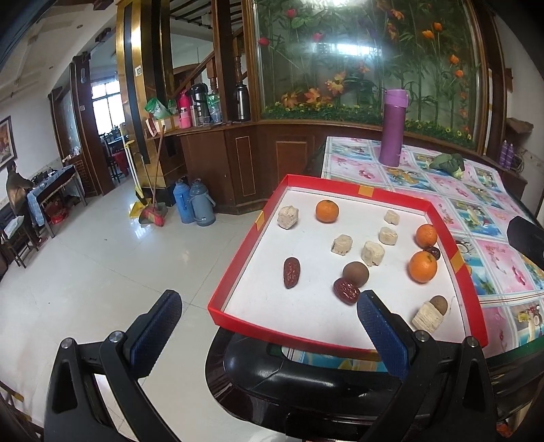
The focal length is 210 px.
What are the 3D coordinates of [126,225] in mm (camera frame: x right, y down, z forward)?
(-1464, -51, 1788)

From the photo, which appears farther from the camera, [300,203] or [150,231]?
[150,231]

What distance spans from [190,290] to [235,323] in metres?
1.134

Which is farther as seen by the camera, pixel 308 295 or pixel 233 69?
pixel 233 69

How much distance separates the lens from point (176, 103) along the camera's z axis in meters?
1.573

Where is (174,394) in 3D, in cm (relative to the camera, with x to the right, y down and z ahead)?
(-41.9, 72.6, 63.9)

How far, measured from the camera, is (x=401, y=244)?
0.237 meters

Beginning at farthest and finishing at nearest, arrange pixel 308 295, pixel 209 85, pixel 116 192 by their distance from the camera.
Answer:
1. pixel 116 192
2. pixel 209 85
3. pixel 308 295

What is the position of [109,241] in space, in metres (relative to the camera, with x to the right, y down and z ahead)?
(-1.544, 0.109, 1.586)

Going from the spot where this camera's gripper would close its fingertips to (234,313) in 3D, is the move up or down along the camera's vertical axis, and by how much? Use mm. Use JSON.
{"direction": "down", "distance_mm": 39}

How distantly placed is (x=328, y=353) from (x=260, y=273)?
10.4cm

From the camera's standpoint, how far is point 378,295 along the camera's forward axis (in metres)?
0.179

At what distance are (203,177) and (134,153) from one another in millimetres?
889

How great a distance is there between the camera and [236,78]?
1341 mm

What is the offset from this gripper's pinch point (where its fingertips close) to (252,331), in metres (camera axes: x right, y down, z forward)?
(-0.013, 0.041, 0.014)

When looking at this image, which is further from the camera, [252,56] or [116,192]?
[116,192]

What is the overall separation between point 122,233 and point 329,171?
1998 millimetres

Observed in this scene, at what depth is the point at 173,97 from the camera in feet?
5.145

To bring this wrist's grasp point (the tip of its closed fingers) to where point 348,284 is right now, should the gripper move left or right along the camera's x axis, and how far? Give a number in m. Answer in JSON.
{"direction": "right", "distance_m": 0.071}

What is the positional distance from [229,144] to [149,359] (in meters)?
1.513

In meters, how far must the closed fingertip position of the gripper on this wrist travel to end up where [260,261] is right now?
0.092

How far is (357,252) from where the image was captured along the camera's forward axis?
0.747ft

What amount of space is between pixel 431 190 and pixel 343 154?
0.268 m

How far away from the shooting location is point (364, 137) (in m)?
1.203

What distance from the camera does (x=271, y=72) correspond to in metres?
1.198

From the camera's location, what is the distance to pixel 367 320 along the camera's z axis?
0.306 ft

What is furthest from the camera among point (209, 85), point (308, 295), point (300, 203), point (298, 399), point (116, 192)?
point (116, 192)
